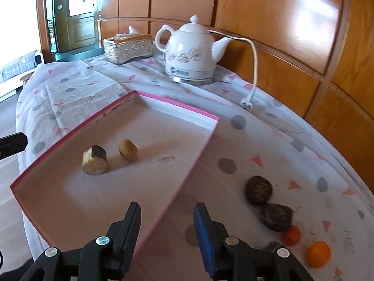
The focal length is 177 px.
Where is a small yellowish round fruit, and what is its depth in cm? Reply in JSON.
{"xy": [128, 149], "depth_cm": 24.9}
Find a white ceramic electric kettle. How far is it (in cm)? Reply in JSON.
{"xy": [190, 51], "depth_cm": 39.0}
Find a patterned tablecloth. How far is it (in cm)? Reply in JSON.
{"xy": [257, 137], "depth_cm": 31.1}
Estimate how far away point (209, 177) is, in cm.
24.6
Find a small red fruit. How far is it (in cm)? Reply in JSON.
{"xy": [292, 235], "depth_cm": 17.1}
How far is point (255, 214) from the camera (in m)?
0.211
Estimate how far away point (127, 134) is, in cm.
29.2
